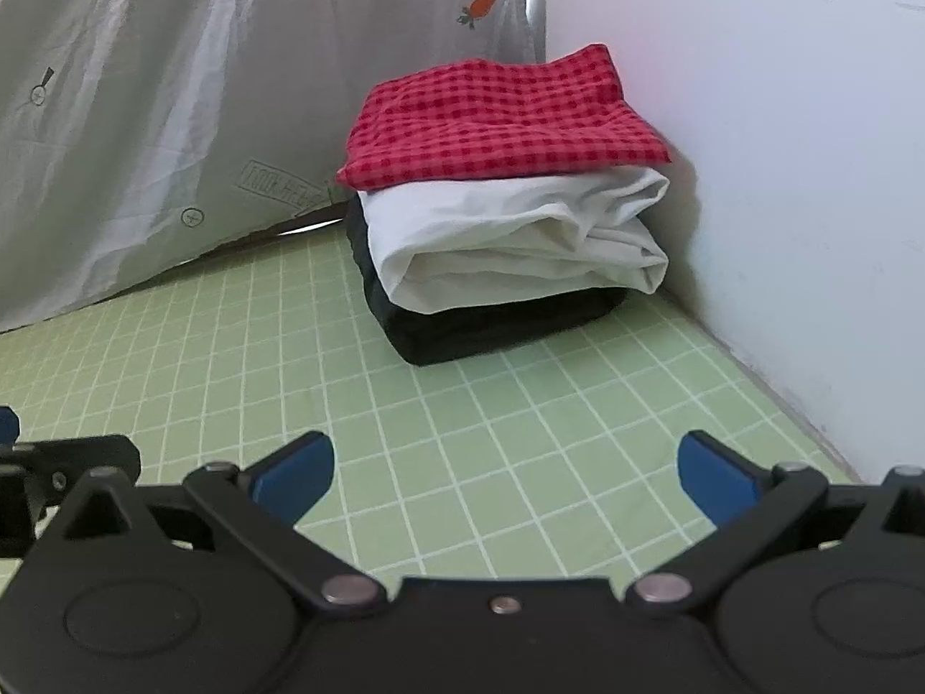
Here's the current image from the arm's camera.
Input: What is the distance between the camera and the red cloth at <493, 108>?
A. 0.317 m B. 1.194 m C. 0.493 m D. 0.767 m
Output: C. 0.493 m
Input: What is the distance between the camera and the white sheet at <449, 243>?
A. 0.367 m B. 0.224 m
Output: A. 0.367 m
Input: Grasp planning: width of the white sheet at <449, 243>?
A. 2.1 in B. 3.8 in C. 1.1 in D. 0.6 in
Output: B. 3.8 in
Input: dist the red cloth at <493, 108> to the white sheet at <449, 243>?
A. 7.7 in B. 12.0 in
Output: A. 7.7 in
